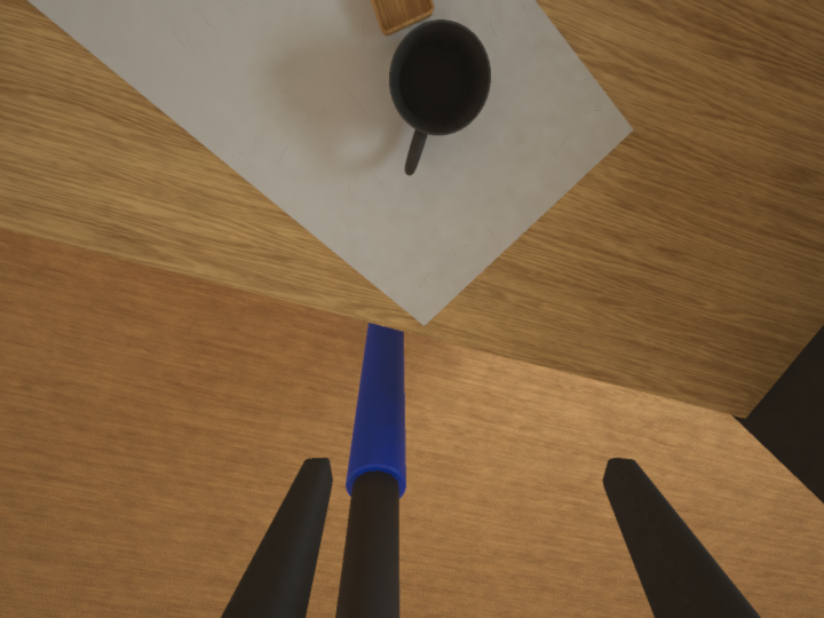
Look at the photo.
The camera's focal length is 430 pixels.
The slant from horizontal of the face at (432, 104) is 0 deg.
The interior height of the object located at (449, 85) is 71 mm.
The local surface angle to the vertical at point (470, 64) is 7 deg.
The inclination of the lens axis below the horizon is 63 deg.
